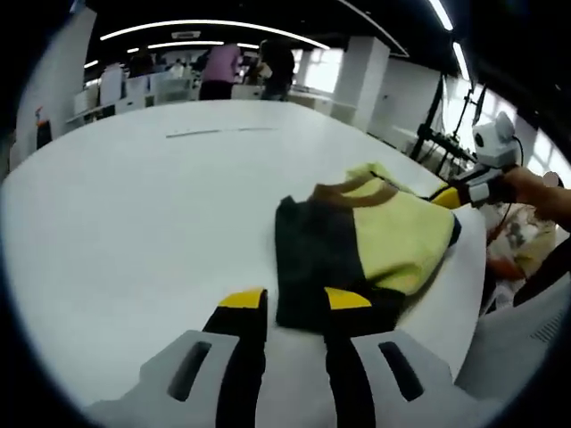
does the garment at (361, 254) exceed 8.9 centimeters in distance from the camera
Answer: Yes
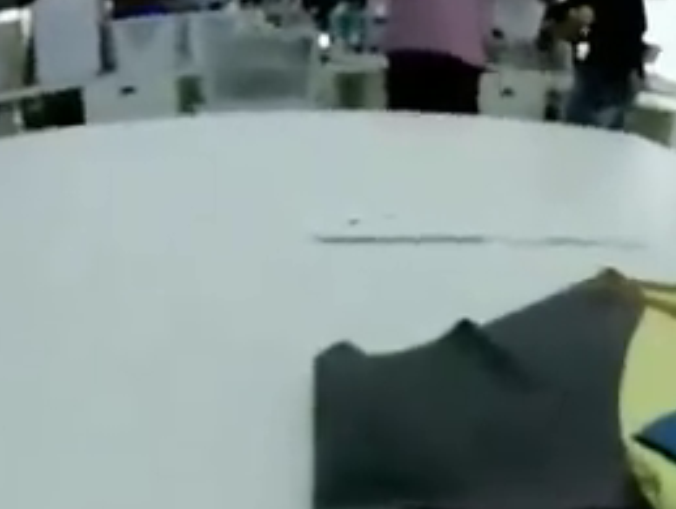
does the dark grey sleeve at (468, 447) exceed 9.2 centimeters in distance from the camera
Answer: Yes
